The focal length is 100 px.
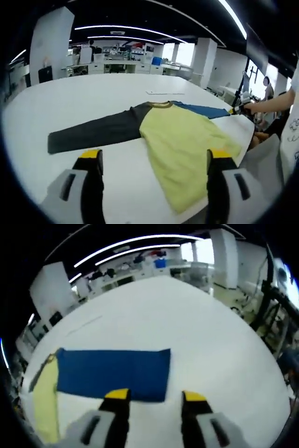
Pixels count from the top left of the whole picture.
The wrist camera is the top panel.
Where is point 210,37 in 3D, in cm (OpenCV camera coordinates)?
(269.9, -341.4, 315.6)

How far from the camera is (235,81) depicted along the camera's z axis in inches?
132.23

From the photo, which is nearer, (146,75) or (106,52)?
(146,75)

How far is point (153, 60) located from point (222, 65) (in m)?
3.871

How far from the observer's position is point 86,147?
20.6 cm

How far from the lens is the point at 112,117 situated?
336 mm

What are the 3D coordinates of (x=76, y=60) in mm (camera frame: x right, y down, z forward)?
(-1823, -1163, 1558)

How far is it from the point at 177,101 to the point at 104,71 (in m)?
2.363

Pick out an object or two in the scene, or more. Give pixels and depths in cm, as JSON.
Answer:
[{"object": "dark grey sleeve", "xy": [93, 133], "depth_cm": 25.2}, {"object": "white table", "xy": [84, 100], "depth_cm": 40.4}, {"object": "thin pale strip", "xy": [164, 92], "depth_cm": 66.2}, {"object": "blue sleeve", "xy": [203, 110], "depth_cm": 51.2}]

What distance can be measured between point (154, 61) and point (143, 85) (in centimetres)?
227.1

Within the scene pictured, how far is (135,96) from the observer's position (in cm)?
52.9

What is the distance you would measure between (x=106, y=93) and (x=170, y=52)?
7257 millimetres

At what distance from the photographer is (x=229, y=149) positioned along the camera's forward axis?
263 mm

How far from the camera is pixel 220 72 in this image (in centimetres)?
402.0

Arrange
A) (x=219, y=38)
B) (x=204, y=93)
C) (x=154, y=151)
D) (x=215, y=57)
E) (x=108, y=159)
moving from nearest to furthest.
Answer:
(x=108, y=159) < (x=154, y=151) < (x=204, y=93) < (x=219, y=38) < (x=215, y=57)

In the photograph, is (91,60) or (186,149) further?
(91,60)

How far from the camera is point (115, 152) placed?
0.223 metres

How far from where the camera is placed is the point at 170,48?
623.0 cm
